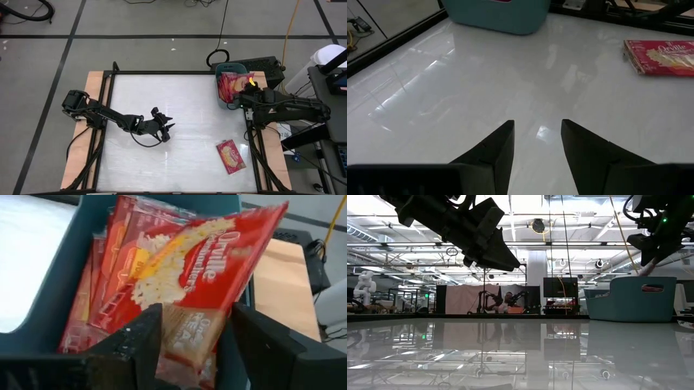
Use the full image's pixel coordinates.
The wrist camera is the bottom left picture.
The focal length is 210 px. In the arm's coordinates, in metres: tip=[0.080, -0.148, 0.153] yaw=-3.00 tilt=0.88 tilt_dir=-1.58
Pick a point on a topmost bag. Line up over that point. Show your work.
Topmost bag: pixel (207, 268)
Spot straight below the gripper: (195, 310)
Error right in the picture ≈ 0.010 m
Error up in the picture ≈ 0.028 m
Picture right, in the arm's axes = (cos(yaw), sin(yaw)) = (cos(-3.00), sin(-3.00)) = (-0.990, -0.141)
Picture up, in the arm's axes = (-sin(yaw), cos(yaw)) = (0.141, -0.990)
Move = error right × picture right + error up × picture up = 0.010 × (-0.990, -0.141) + 0.028 × (0.141, -0.990) = (-0.006, -0.029) m
New position = tip + move = (0.080, -0.148) + (-0.006, -0.029) = (0.074, -0.177) m
Length of the move = √((-0.006)² + (-0.029)²) = 0.030 m
Lined up before the move (within 0.02 m)? 0.030 ≥ 0.02, so no
